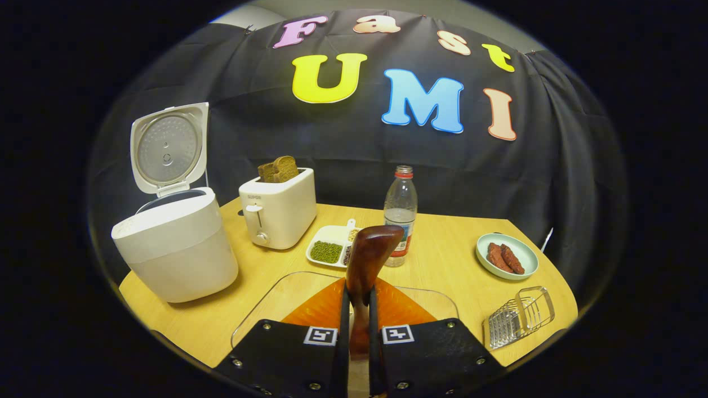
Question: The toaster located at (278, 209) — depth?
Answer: 0.331 m

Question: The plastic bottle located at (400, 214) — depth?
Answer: 0.306 m

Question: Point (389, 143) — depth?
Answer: 0.664 m

